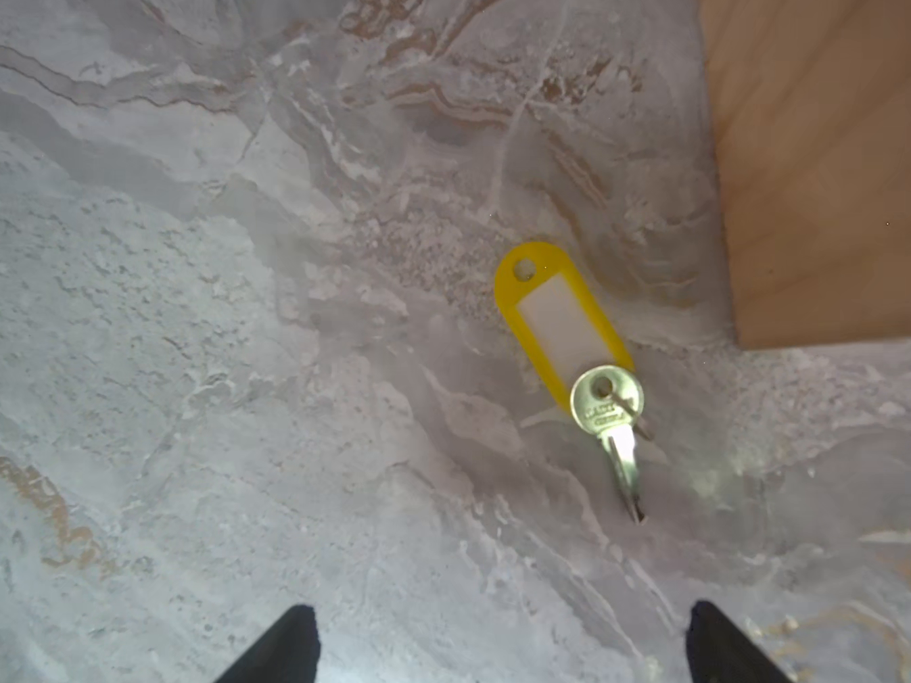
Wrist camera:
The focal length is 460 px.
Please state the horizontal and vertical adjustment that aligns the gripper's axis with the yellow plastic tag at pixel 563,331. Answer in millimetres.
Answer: The gripper should go 19 millimetres right and 42 millimetres up.
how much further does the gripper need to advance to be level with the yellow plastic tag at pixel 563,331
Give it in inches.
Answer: Estimated 2.0 inches.
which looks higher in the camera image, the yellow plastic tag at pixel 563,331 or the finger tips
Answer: The yellow plastic tag at pixel 563,331 is higher in the camera image.
